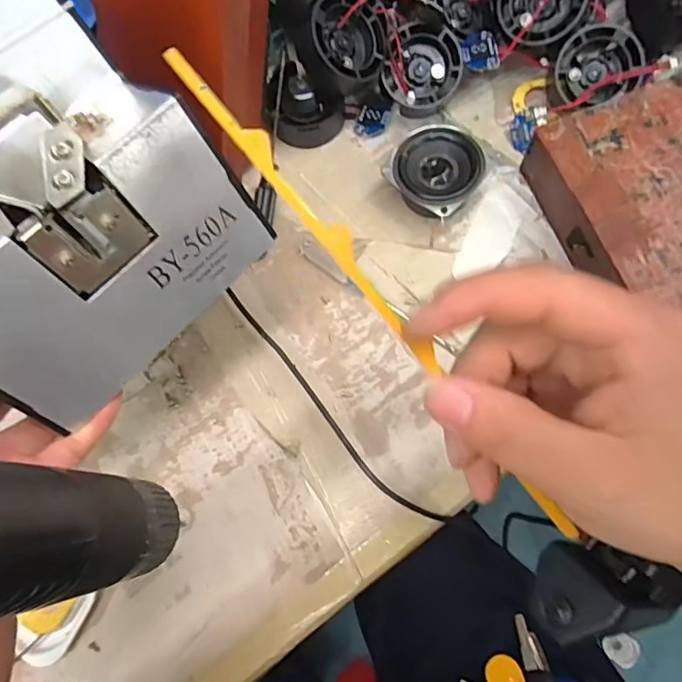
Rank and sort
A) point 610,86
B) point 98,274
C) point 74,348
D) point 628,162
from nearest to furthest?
point 98,274
point 74,348
point 628,162
point 610,86

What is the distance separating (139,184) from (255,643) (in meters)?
0.233

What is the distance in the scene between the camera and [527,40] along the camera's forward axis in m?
0.338

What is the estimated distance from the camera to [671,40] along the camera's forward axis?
1.184 feet

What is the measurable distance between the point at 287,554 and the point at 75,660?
123 mm

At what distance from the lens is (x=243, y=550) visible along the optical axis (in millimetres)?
287

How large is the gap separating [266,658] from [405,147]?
0.997 feet

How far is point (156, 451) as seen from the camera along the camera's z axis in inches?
12.00

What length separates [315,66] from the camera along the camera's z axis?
333 millimetres

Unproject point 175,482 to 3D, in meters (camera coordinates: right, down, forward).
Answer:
(-0.095, 0.081, 0.298)

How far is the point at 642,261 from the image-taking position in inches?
11.08

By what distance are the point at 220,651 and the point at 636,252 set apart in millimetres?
308

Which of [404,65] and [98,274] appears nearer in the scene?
[98,274]

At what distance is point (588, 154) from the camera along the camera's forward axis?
30.6 centimetres

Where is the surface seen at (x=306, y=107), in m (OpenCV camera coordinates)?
(-0.024, -0.159, 0.353)

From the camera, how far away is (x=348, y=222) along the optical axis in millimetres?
345

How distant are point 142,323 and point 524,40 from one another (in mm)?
302

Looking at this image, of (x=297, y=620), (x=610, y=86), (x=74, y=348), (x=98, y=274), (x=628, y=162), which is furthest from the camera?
(x=610, y=86)

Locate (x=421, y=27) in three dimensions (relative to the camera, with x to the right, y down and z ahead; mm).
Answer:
(53, -205, 339)

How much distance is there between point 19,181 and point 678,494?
8.88 inches

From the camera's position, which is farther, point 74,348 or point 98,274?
point 74,348

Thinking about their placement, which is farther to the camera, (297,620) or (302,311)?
(302,311)

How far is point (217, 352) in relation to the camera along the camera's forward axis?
321 mm
